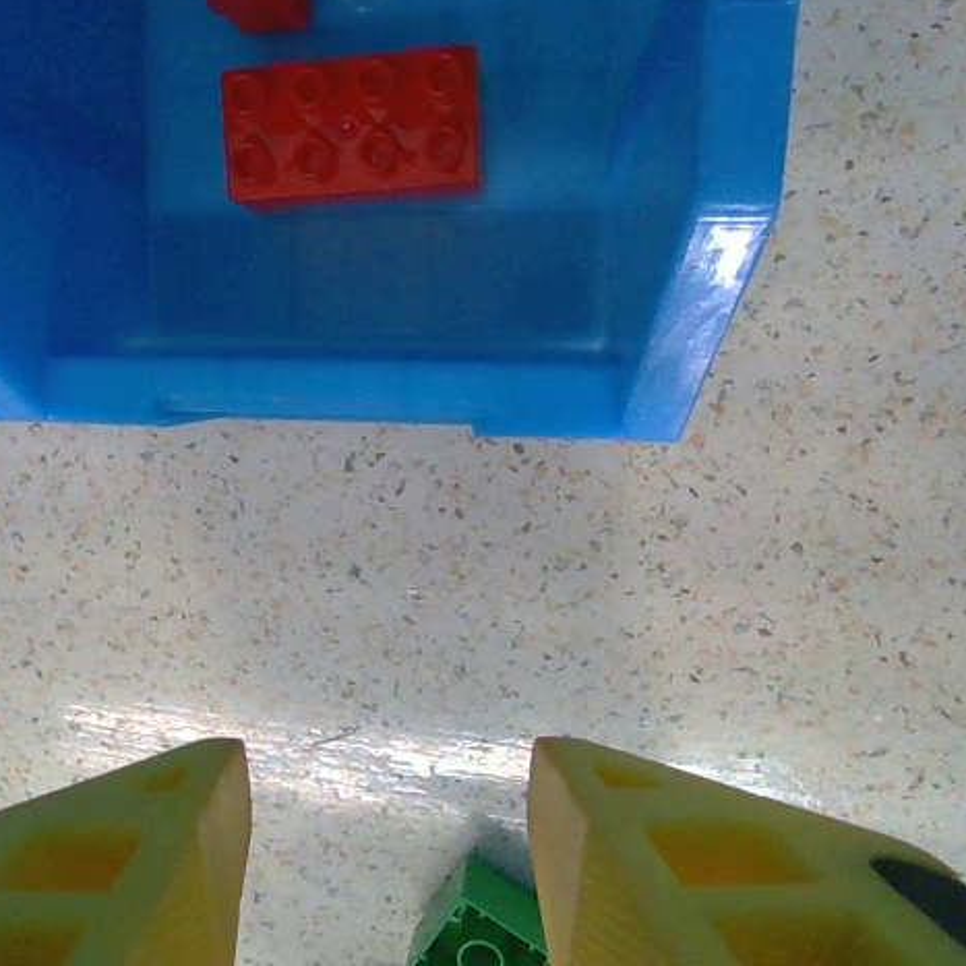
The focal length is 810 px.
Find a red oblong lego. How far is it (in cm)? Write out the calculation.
Position in the image: (352, 125)
Edges: (223, 136), (481, 120)
Span in the image = √((481 − 223)² + (136 − 120)²) = 258 px
Physical span ≈ 6.3 cm
Depth = focal length × physical span / span in the image = 810 × 6.3 / 258 = 19.8 cm
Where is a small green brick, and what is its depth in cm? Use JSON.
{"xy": [478, 927], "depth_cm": 22.7}
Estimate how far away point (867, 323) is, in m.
0.202
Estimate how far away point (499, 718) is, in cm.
23.6
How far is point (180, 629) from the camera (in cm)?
25.1
